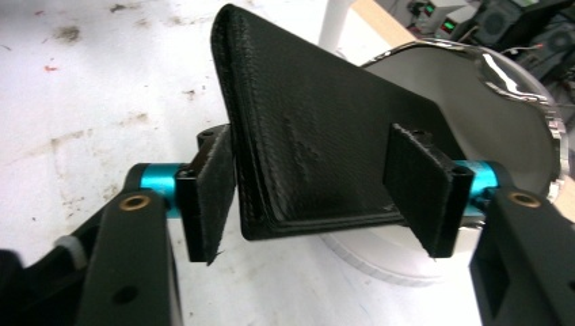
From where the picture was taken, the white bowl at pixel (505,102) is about 7 in away.
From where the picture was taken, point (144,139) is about 10 in away.
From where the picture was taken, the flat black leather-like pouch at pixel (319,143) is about 5 in away.
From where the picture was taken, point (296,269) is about 8 in away.
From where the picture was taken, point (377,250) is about 8 in away.
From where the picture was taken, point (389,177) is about 5 in away.
